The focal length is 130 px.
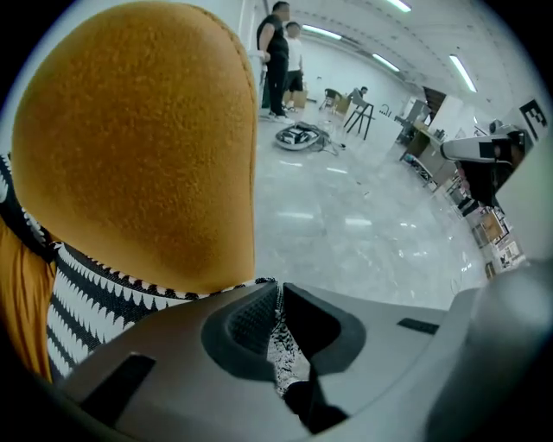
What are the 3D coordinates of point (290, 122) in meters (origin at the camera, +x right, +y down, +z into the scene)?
(0.177, -1.308, 1.521)

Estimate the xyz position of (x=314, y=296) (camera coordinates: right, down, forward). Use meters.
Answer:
(0.025, 0.053, 0.079)

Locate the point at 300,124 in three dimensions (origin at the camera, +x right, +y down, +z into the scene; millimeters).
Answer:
(227, -947, 1135)

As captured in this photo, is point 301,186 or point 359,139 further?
point 359,139

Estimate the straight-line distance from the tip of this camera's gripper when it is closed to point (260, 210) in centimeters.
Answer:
55.8

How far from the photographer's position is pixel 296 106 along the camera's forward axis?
2.554 m

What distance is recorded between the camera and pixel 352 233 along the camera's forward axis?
65.3cm

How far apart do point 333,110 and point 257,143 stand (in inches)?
142.04

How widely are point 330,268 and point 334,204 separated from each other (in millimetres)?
397

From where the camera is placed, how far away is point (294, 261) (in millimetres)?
533

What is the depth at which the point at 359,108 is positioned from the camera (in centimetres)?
169.1

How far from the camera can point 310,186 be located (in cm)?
81.1

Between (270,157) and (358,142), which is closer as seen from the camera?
(270,157)

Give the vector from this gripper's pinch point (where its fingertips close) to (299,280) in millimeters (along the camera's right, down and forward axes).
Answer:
(79, 197, 379)

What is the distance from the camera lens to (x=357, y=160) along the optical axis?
1.224 meters

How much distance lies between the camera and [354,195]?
842 mm

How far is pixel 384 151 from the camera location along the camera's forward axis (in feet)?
5.968

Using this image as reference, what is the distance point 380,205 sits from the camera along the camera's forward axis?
841 millimetres

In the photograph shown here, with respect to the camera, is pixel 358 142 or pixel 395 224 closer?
pixel 395 224

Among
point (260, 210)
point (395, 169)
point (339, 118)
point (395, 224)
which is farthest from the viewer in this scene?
point (339, 118)

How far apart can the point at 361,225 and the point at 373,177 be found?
0.730 m

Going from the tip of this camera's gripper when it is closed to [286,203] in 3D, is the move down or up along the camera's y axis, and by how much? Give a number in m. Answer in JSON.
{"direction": "up", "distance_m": 0.138}

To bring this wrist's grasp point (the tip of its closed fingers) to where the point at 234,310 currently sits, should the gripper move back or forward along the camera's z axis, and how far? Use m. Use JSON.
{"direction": "back", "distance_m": 0.047}

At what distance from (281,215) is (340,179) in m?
0.607

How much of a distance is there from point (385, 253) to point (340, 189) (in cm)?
50.4

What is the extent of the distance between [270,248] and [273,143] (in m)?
0.982

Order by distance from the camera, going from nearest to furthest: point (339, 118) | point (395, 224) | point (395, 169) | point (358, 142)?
point (395, 224) < point (395, 169) < point (358, 142) < point (339, 118)
